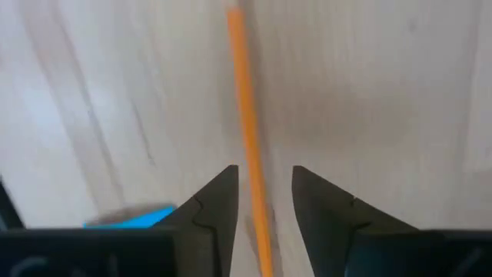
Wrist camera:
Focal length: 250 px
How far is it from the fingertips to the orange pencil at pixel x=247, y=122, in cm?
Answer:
3.3 cm
